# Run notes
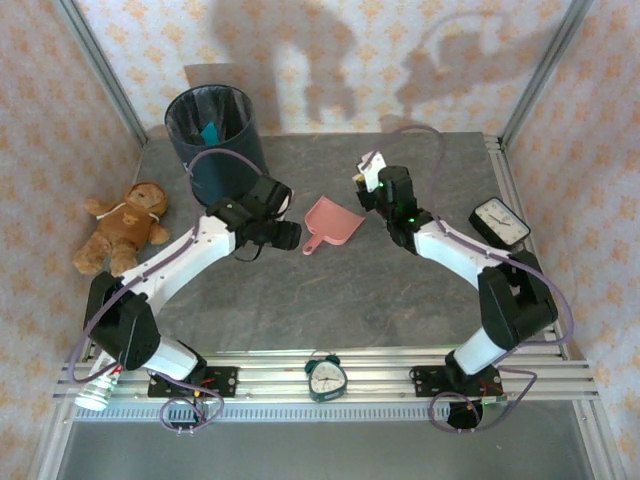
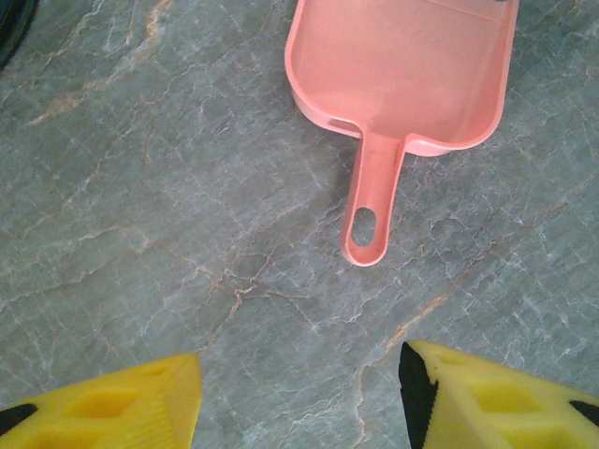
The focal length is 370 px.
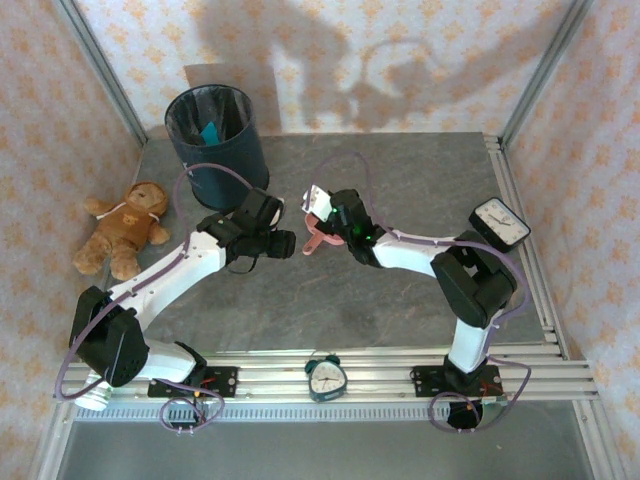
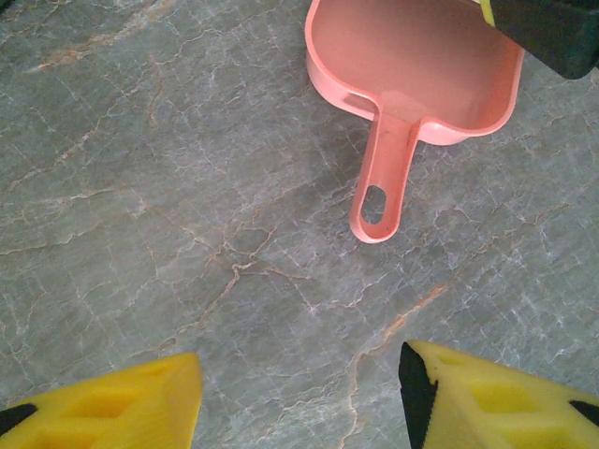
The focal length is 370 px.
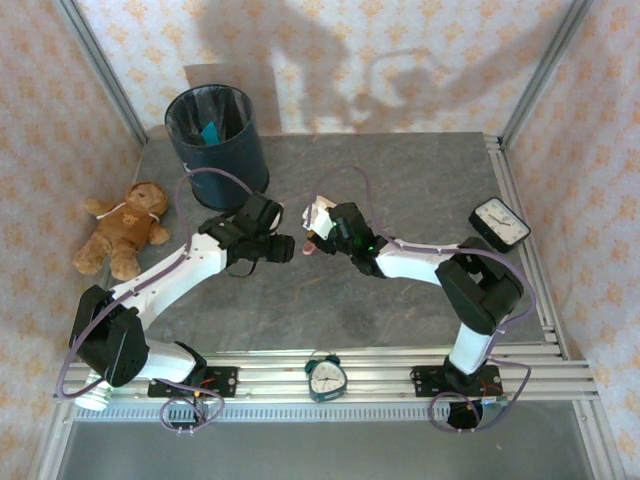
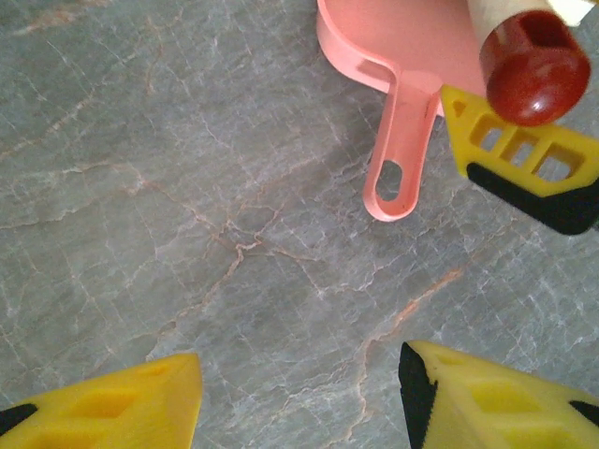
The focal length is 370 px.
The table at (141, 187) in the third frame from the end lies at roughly nine inches from the camera.
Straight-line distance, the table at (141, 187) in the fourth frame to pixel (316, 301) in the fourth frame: five inches.
